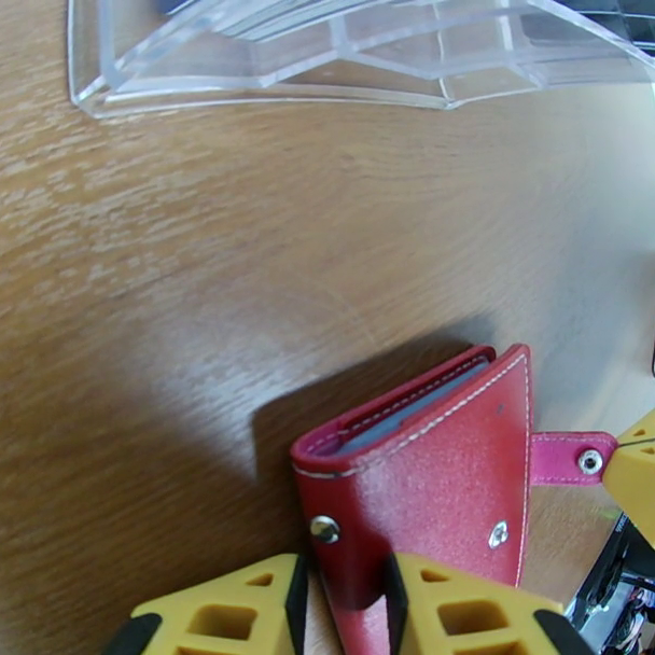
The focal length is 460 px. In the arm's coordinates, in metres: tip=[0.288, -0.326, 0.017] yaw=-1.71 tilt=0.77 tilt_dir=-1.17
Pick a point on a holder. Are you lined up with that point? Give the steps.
Holder: at (427, 485)
Where the gripper would land if it went straight down: (363, 563)
Gap right in the picture ≈ 0.013 m
Gap up in the picture ≈ 0.017 m
Picture right, in the arm's axes = (cos(yaw), sin(yaw)) = (cos(-1.71), sin(-1.71)) = (-0.139, -0.990)
Picture up, in the arm's axes = (-sin(yaw), cos(yaw)) = (0.990, -0.139)
Move = gap right * picture right + gap up * picture up = 0.013 * (-0.139, -0.990) + 0.017 * (0.990, -0.139) = (0.015, -0.015) m
Target = tip + move = (0.288, -0.326) + (0.015, -0.015) = (0.303, -0.341) m
Length of the move = sqrt(0.015^2 + (-0.015)^2) = 0.021 m
Lined up (within 0.02 m)? 0.021 >= 0.02, so no
